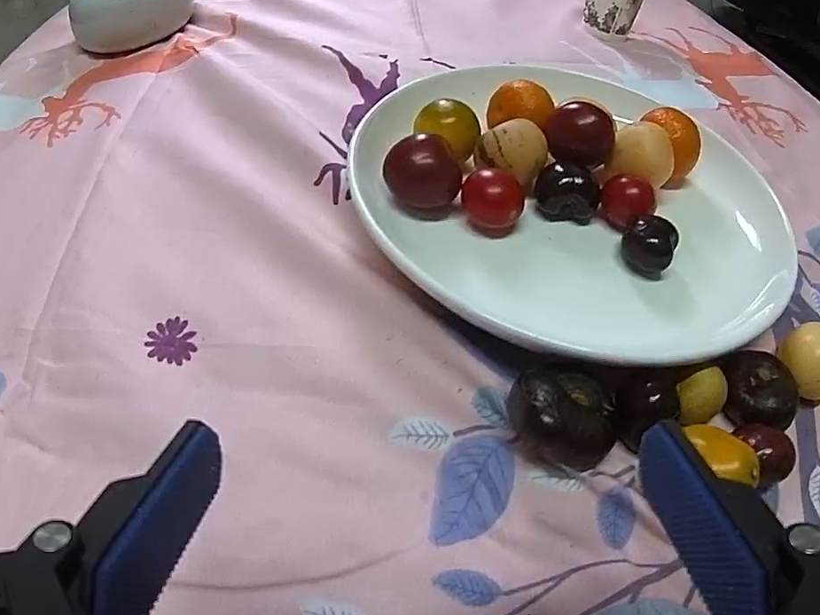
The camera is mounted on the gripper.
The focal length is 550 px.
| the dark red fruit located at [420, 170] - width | 4 cm. |
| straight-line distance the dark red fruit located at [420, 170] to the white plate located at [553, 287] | 9 cm. |
